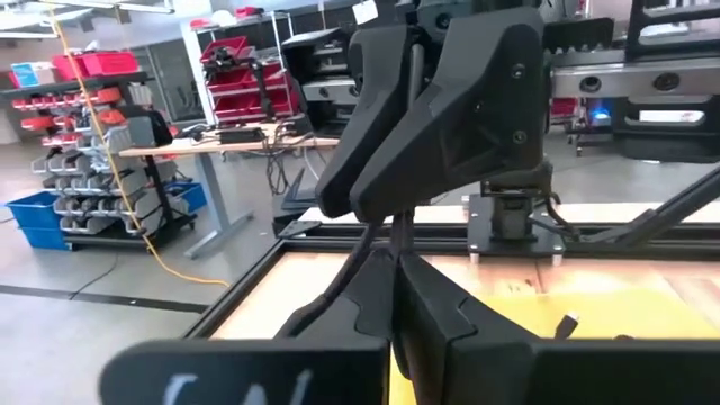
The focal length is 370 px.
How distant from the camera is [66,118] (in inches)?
100.71

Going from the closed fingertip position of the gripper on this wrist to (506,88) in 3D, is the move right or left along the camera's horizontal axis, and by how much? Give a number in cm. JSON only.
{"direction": "right", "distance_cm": 3.9}

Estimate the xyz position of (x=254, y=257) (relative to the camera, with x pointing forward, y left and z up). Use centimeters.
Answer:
(248.1, 73.8, -35.0)

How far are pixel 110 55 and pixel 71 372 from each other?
197.7 centimetres

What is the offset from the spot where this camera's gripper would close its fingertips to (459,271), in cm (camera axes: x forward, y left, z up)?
(39.3, -12.3, -7.2)

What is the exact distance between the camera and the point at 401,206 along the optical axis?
11.5cm

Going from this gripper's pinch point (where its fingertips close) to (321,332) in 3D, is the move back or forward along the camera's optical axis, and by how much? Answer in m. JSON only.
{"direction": "back", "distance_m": 0.049}

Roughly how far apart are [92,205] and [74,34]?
3041 millimetres

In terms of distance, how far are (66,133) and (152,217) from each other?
85.6 centimetres

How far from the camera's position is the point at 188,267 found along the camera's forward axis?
8.035ft

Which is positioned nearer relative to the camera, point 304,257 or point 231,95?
point 304,257

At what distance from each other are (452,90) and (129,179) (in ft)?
9.665

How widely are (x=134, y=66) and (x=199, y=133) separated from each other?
738mm

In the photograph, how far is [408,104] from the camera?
0.134 m

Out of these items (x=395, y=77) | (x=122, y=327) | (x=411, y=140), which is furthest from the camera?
(x=122, y=327)

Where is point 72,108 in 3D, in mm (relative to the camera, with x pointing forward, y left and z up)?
(2478, 1999, 669)

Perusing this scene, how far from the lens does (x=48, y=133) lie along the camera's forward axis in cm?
275.8

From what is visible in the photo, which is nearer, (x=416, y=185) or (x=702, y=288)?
(x=416, y=185)

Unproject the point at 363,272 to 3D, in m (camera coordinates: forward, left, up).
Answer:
(0.088, 0.000, -0.016)

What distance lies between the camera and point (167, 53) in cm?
480.0

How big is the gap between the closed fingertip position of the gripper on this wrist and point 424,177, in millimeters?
31

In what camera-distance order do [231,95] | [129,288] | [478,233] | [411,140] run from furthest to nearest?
[231,95]
[129,288]
[478,233]
[411,140]

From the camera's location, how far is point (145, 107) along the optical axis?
2469mm

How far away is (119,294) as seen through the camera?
224.4 cm

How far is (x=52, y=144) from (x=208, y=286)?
5.732ft

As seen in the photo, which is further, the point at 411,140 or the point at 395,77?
the point at 395,77

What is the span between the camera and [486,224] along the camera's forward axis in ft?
1.853
